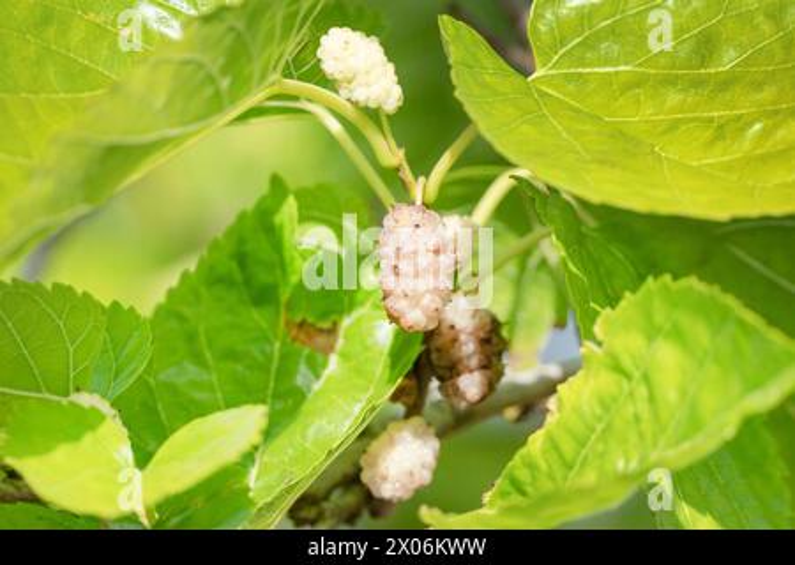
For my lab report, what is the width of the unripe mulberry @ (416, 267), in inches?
0.5 inches

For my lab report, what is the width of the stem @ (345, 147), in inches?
0.1 inches

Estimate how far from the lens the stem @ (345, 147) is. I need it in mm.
345 millimetres

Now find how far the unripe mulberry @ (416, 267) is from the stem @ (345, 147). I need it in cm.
3.4 centimetres

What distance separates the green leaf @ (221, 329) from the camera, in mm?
358 millimetres

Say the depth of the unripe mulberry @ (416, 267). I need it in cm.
32.2 centimetres

